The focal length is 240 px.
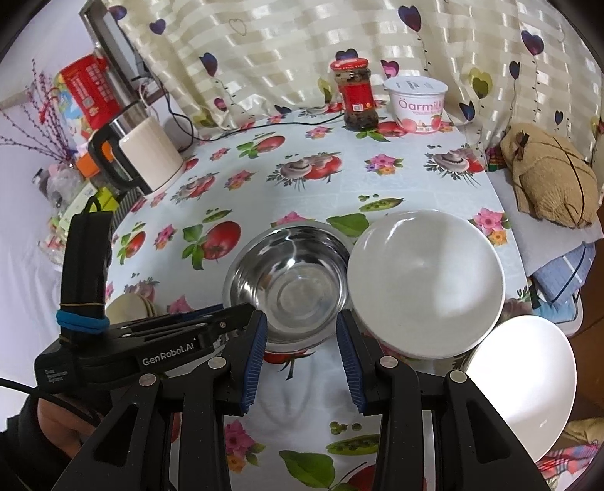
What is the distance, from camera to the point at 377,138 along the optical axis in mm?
367

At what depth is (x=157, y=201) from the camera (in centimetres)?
48.3

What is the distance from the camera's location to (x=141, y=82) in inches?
19.40

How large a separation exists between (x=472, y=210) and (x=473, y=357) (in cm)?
19.4

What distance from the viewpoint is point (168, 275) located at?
31.5cm

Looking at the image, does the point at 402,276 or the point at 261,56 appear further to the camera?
the point at 261,56

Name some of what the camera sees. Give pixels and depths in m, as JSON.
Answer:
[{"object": "red-lidded jar", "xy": [356, 95], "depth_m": 0.336}, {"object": "white bowl", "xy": [425, 282], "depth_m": 0.164}, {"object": "steel bowl", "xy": [288, 279], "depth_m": 0.224}, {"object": "yogurt tub", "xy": [416, 105], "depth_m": 0.302}]

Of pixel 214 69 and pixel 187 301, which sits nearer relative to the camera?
pixel 187 301

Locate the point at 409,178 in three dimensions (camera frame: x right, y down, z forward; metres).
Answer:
(0.143, -0.090, 0.287)

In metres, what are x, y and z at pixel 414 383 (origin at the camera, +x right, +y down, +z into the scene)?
(0.038, 0.045, 0.062)

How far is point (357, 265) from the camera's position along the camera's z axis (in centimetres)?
15.5

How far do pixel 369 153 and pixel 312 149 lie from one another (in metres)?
0.105

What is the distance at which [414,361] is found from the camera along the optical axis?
0.163 meters

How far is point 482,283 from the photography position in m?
0.131

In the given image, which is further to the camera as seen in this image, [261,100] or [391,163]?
[261,100]

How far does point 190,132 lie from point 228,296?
611 millimetres

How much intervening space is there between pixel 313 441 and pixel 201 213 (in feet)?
1.198

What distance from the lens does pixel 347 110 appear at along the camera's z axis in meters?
0.371
